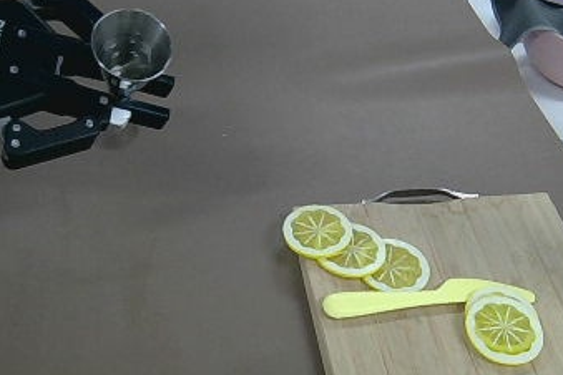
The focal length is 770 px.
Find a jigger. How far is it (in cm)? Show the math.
Pixel: (130, 38)
Endpoints: (114, 12), (149, 80)
Size in pixels = √((149 - 114)² + (80 - 12)²) = 76 px
Real size ≈ 5.0 cm
Distance from the camera = focal length · real size / size in pixels = 770 · 5.0 / 76 = 50.7 cm
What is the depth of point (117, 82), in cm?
50.9
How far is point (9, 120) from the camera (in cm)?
49.8
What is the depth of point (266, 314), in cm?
60.8
